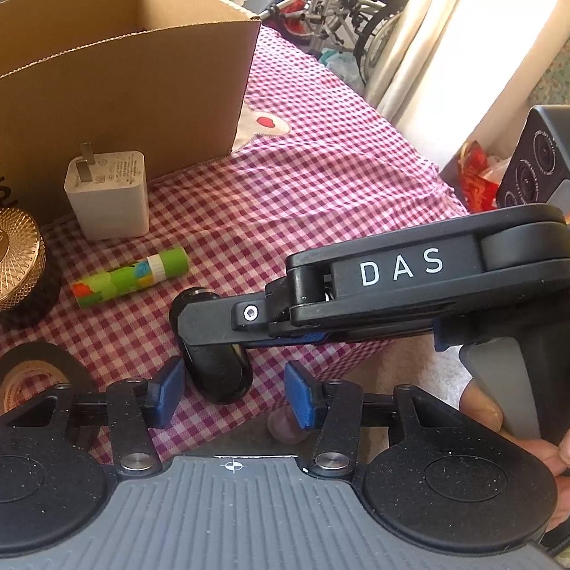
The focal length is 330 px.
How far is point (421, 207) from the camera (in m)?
0.241
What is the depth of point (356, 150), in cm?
25.6
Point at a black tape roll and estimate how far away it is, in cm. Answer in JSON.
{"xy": [33, 382], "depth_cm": 13.9}
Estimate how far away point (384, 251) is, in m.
0.070
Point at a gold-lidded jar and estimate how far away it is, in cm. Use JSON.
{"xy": [0, 259], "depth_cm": 12.5}
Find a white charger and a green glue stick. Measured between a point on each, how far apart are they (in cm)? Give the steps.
White charger: at (109, 195), depth ≈ 15.0 cm
Green glue stick: at (131, 276), depth ≈ 16.3 cm
Offset in the image plane ≈ 4.1 cm
Depth offset = 16.3 - 15.0 = 1.3 cm
Distance = √(offset in the image plane² + depth offset²) = √(4.1² + 1.3²) = 4.3 cm
